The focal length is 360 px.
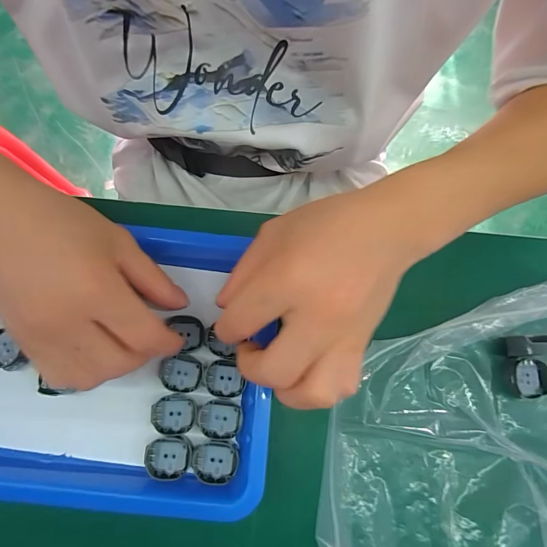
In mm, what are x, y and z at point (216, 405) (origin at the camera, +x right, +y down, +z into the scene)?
(-39, 87, 228)

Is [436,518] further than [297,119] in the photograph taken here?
No

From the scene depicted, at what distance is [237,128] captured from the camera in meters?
0.28

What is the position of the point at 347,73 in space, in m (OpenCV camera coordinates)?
(0.045, -0.126, 0.237)

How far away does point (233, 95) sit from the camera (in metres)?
0.27

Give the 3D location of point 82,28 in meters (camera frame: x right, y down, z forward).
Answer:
(-0.128, -0.161, 0.238)

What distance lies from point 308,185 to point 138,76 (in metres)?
0.18

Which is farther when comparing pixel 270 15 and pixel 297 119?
pixel 297 119

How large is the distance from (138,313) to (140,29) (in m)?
0.19

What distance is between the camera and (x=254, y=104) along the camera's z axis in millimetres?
269

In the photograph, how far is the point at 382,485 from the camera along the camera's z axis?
0.23 metres

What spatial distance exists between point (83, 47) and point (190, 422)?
0.27m

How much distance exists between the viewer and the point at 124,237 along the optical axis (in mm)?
201

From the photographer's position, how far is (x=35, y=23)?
0.26m

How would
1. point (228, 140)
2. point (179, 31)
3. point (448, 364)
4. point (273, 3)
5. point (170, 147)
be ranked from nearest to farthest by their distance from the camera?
point (273, 3) < point (179, 31) < point (448, 364) < point (228, 140) < point (170, 147)

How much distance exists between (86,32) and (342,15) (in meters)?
0.17

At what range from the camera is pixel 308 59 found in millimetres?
233

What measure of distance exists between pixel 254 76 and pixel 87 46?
0.389ft

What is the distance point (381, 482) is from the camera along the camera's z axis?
22.7 centimetres

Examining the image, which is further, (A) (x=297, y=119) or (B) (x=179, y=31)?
(A) (x=297, y=119)

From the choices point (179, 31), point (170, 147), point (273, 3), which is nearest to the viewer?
point (273, 3)

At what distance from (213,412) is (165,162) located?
0.28 metres

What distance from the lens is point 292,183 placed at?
37.0 centimetres
